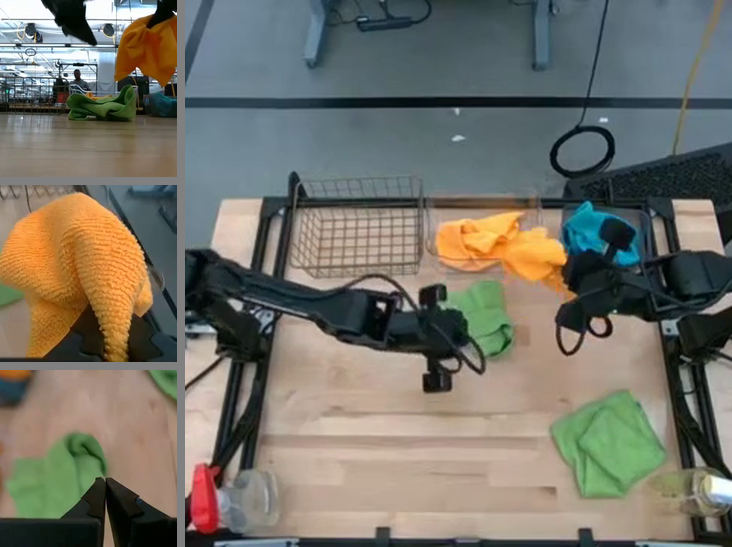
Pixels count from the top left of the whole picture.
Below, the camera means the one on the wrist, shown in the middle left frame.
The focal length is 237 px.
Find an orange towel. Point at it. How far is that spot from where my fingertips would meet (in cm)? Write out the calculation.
Where the fingertips would meet: at (108, 308), depth ≈ 10.9 cm
Orange towel: at (69, 259), depth ≈ 9.7 cm
Ahead = object depth − fingertip depth = 9.7 − 10.9 = -1.2 cm
Right of the fingertips ≈ -1.7 cm
Down from the fingertips ≈ -2.2 cm
Total distance = √(ahead² + right² + down²) = √((-1.2)² + (-1.7)² + (-2.2)²) = 3.0 cm
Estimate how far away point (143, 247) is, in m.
2.003
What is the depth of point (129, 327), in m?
0.076
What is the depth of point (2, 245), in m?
0.396
